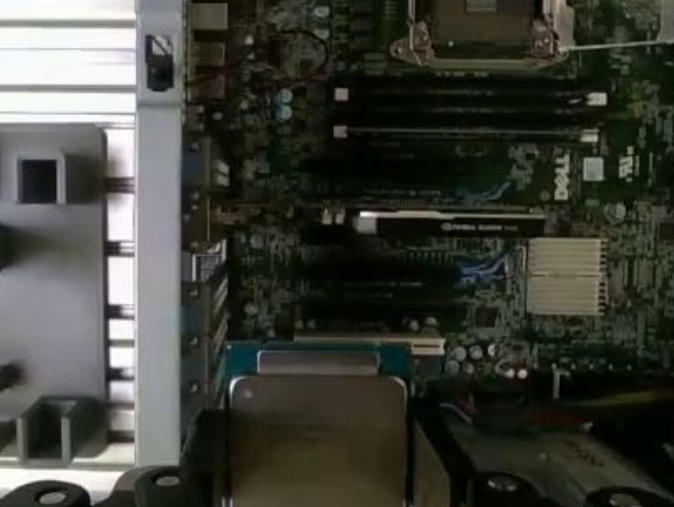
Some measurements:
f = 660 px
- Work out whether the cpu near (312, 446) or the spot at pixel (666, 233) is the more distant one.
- The spot at pixel (666, 233)
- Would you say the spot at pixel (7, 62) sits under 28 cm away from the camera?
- No
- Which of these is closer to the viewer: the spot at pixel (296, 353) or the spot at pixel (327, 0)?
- The spot at pixel (296, 353)
